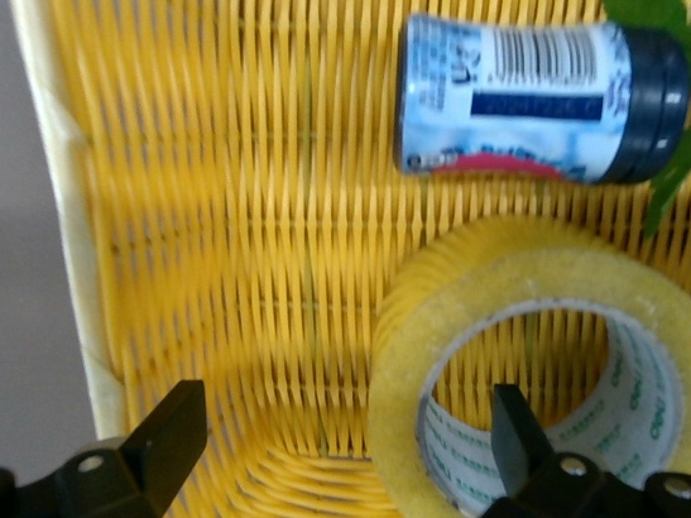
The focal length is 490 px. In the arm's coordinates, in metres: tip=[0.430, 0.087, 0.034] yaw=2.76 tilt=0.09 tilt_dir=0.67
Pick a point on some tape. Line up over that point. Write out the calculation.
Tape: at (553, 379)
Going straight down, the gripper lands at: (361, 352)
Gap right in the image ~ 0.076 m
Gap up in the image ~ -0.013 m
Image right, in the arm's axes = (cos(yaw), sin(yaw)) = (cos(2.76), sin(2.76)) = (-0.928, 0.372)
Image up, in the arm's axes = (-sin(yaw), cos(yaw)) = (-0.372, -0.928)
Move = gap right * image right + gap up * image up = 0.076 * (-0.928, 0.372) + (-0.013) * (-0.372, -0.928) = (-0.066, 0.040) m
New position = tip + move = (0.430, 0.087) + (-0.066, 0.040) = (0.364, 0.127) m
Distance to move = sqrt((-0.066)**2 + 0.040**2) = 0.077 m
Lined up already (within 0.02 m)? 0.077 >= 0.02, so no
